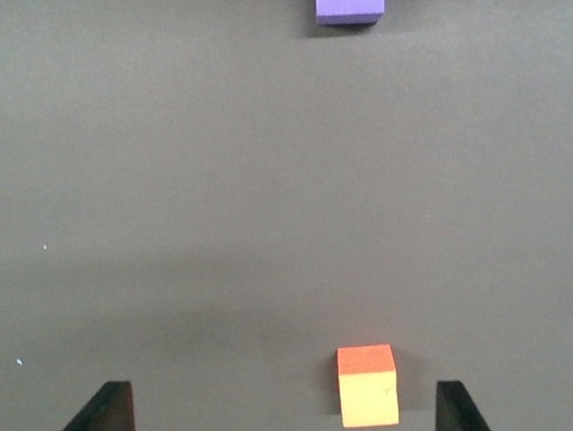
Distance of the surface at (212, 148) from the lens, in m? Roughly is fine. Estimated at 0.56 m.
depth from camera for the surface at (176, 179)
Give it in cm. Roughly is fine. It's 57 cm away.
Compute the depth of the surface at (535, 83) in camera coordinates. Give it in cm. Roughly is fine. Approximately 51 cm.
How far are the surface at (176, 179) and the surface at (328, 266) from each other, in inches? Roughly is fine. Around 8 in.
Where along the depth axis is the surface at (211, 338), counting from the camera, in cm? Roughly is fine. Estimated at 60 cm.
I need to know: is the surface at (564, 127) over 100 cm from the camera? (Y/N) N
